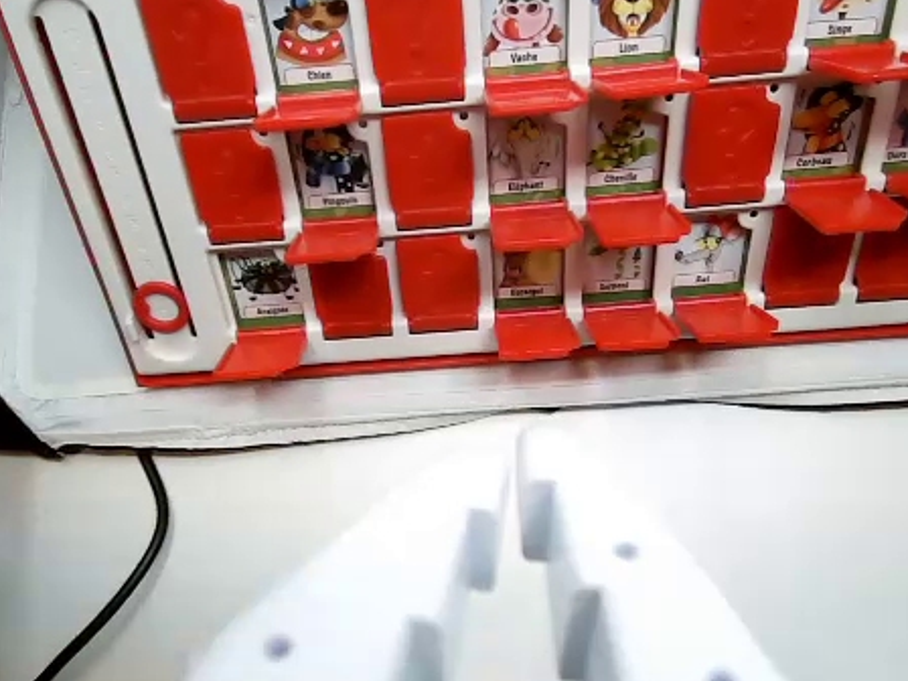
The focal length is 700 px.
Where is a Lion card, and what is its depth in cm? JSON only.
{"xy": [633, 11], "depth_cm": 20.8}
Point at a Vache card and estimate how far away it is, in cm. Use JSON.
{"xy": [521, 19], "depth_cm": 20.9}
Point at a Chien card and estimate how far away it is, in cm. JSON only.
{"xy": [313, 29], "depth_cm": 21.0}
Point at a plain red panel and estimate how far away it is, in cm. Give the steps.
Pixel: (414, 29)
Edge pixels: (370, 37), (465, 28)
Size in pixels = sqrt((465 - 370)^2 + (37 - 28)^2) = 95 px
Actual size: about 2.8 cm
Distance from the camera = focal length * actual size / size in pixels = 700 * 2.8 / 95 = 20.6 cm
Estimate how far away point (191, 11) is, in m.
0.200
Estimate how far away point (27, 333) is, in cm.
28.3
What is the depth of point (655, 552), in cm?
7.3
